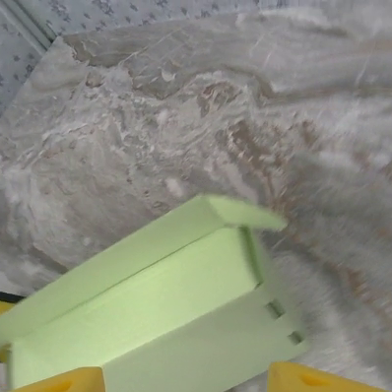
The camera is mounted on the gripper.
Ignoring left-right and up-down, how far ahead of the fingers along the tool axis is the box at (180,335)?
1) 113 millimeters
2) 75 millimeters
2
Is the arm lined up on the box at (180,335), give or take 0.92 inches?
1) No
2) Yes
1
